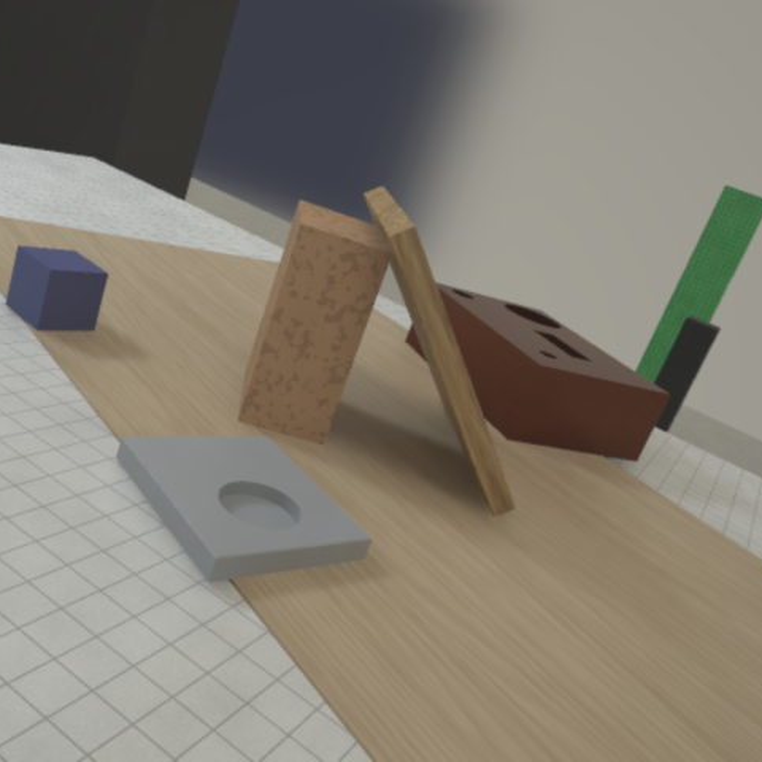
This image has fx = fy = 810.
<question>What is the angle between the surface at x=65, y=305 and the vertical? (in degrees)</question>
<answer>0</answer>
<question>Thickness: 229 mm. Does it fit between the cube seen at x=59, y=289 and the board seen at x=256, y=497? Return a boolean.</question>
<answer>false</answer>
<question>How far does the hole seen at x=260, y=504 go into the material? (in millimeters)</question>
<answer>5</answer>
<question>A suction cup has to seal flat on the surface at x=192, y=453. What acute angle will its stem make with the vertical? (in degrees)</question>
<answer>0</answer>
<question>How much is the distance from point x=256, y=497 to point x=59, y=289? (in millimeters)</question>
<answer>146</answer>
